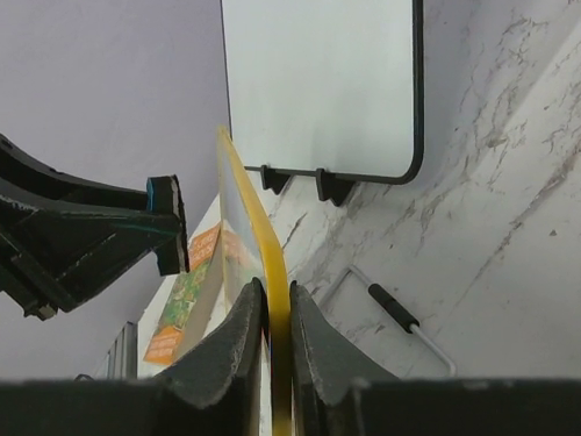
From the viewpoint of this photo, pixel (458, 249) is 29.2 cm away.
The camera sees pixel (395, 218) at a depth of 36.1 cm.
For pixel (171, 102) versus the black grip seen at (394, 311), the deeper object is pixel (171, 102).
As far as I can tell, pixel (296, 226) is 49.5 cm from the camera.
